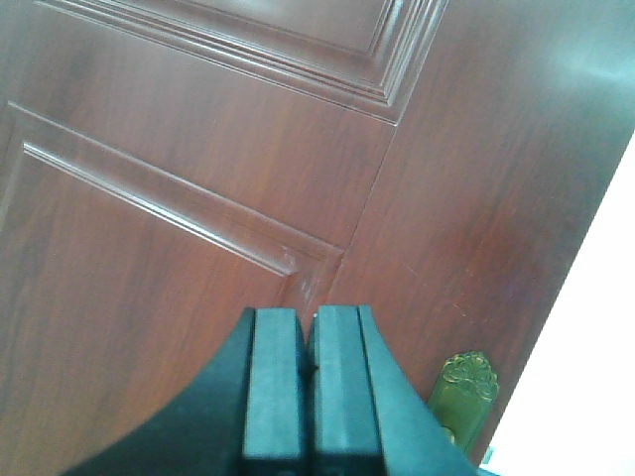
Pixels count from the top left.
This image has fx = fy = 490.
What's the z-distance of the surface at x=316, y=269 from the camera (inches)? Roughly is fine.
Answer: ~18 in
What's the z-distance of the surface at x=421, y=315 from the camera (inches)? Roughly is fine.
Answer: ~18 in
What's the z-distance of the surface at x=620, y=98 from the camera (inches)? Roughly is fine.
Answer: ~16 in
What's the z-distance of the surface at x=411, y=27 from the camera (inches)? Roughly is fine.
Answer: ~17 in
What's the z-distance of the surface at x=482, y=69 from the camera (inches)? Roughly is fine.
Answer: ~17 in
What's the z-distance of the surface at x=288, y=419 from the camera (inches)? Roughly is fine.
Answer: ~3 in
